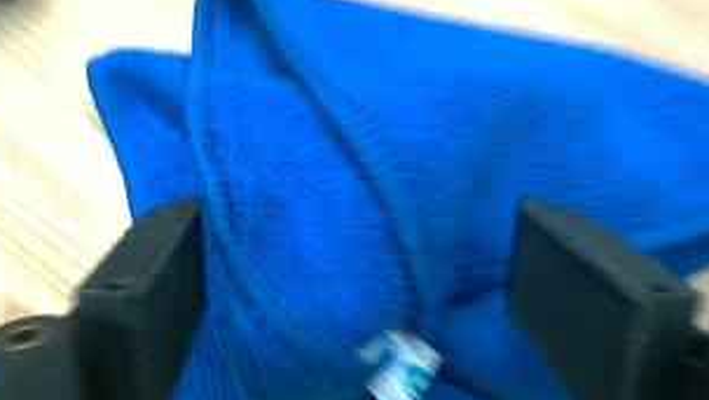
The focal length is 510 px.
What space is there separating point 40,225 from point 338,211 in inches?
3.58

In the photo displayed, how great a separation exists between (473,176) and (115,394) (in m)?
0.10

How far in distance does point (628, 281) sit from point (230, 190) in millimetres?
90

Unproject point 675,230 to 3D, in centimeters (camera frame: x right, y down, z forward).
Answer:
(7.0, 0.7, 11.8)

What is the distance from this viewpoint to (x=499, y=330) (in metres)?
0.10

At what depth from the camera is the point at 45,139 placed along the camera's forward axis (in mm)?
162

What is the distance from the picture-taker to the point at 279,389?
10.9 cm

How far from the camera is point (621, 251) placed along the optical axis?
0.08m

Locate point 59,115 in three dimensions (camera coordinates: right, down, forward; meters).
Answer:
(-0.102, -0.029, 0.168)

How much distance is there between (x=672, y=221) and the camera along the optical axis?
0.396ft

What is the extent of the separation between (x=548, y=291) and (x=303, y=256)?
5.5 cm

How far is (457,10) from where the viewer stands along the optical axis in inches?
7.72

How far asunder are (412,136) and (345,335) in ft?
0.21

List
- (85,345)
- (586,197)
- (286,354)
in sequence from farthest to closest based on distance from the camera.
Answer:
1. (586,197)
2. (286,354)
3. (85,345)

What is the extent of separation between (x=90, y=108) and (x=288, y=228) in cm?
9.9

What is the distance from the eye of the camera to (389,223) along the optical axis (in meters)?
0.13

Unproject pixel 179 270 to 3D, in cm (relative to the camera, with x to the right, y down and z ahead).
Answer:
(-2.8, 1.1, 7.8)

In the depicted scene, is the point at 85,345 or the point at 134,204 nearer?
the point at 85,345

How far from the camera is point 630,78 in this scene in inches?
5.96

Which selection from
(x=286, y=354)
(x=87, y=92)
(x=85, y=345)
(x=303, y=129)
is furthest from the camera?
(x=87, y=92)

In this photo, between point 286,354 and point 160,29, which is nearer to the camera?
point 286,354

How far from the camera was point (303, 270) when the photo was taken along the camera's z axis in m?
0.11
